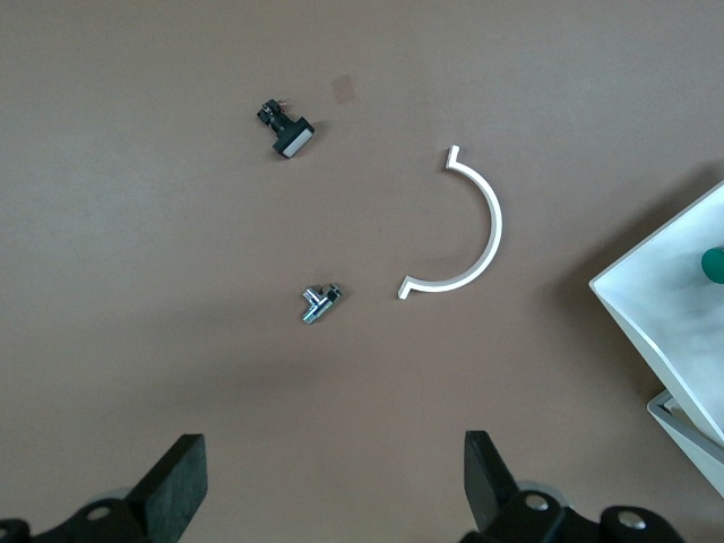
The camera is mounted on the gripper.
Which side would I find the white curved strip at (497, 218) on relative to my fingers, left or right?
right
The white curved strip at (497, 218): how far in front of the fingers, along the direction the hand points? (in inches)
14.7
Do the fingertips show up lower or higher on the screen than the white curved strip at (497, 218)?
lower
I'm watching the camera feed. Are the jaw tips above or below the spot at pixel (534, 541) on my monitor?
above
